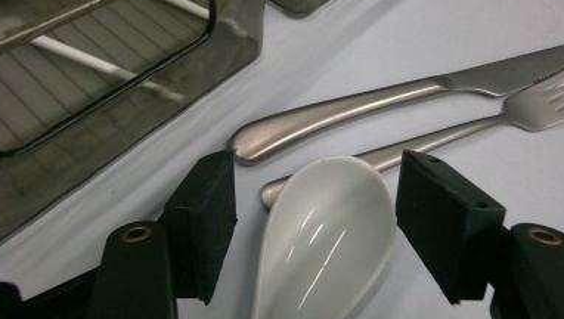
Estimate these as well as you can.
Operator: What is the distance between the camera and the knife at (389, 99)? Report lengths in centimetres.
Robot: The knife at (389, 99) has a depth from the camera of 15.5cm.
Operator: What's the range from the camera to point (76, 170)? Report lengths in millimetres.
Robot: The distance between the lens and point (76, 170) is 120mm.
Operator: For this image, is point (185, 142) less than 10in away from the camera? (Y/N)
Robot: Y
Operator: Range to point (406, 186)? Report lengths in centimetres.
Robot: Point (406, 186) is at a depth of 9.1cm.
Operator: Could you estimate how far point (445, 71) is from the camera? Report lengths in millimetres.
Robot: Measured from the camera, point (445, 71) is 172mm away.
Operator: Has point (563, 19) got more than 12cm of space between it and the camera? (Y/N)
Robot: Y
